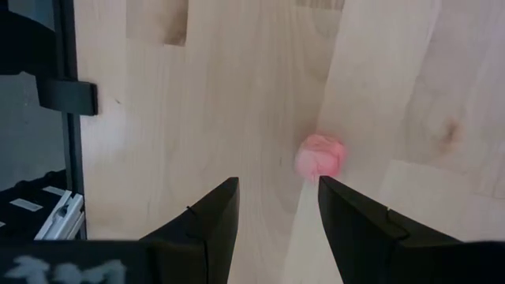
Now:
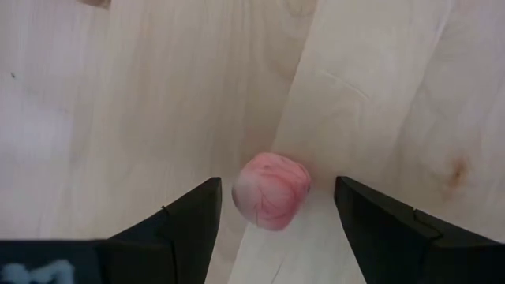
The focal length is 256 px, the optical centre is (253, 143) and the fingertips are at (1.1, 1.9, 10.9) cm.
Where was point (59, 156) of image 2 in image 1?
[159, 151]
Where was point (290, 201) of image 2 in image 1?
[335, 165]
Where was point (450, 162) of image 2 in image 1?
[445, 126]
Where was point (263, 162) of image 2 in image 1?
[314, 142]
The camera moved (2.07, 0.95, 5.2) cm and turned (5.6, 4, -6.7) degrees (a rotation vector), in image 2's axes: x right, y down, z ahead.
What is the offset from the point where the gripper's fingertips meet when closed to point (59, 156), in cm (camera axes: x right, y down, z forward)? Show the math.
In image 1: (159, 151)
Lens distortion: small
Without the rotation = (159, 151) rotated by (-5.6, -4, 6.7) degrees = (136, 164)
Disparity in x = 136 - 59 = 77 px
Pixels from centre = 136 - 253 = -117 px
Depth = (focal length * move right - pixels from centre * move ahead) / disparity = (256 * 2.07 - (-117) * 5.2) / 77 = (529.92 - (-608.4)) / 77 = 1138.32 / 77 = 14.8 cm
Right of the camera ≈ -11.4 cm
Down from the camera ≈ 0.8 cm
Offset = (right, down, depth) - fingertips = (-11.4, 0.8, 14.8) - (1.1, 1.9, 10.9) = (-12.5, -1.1, 3.9) cm
Would closing now pinch that exact spot? no
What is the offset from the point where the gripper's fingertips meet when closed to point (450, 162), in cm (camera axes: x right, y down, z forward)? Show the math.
In image 1: (445, 126)
Lens distortion: small
Without the rotation = (445, 126) rotated by (-5.6, -4, 6.7) degrees = (418, 172)
Disparity in x = 418 - 450 = -32 px
Pixels from centre = 418 - 253 = 165 px
Depth = (focal length * move right - pixels from centre * move ahead) / disparity = (256 * 2.07 - 165 * 5.2) / (-32) = (529.92 - 858) / (-32) = -328.08 / (-32) = 10.3 cm
Right of the camera ≈ 8.1 cm
Down from the camera ≈ 0.8 cm
Offset = (right, down, depth) - fingertips = (8.1, 0.8, 10.3) - (1.1, 1.9, 10.9) = (7.0, -1.1, -0.6) cm
Would closing now pinch that exact spot? no
